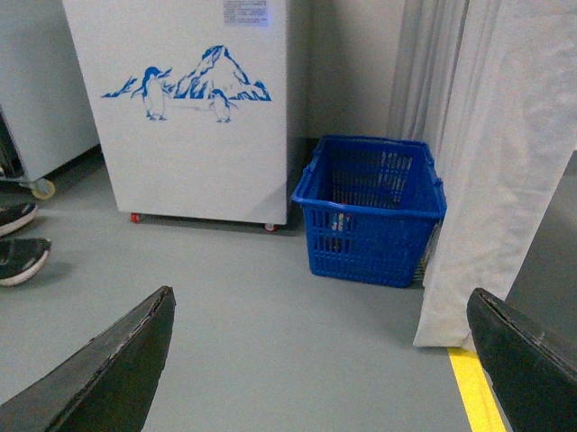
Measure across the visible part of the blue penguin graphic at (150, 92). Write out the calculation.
Real size ≈ 11.6 cm
Endpoints: (146, 115), (155, 67)
Apparent size = √((155 − 146)² + (115 − 67)²) = 49 px
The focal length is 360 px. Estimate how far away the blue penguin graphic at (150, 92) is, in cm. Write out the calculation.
Distance from the camera = focal length × real size ÷ apparent size = 360 × 11.6 ÷ 49 = 85.2 cm
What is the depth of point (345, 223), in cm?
79.8
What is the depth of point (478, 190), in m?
0.523
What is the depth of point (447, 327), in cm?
66.5
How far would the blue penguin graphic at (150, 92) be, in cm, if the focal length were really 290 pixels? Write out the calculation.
Distance from the camera = focal length × real size ÷ apparent size = 290 × 11.6 ÷ 49 = 68.7 cm
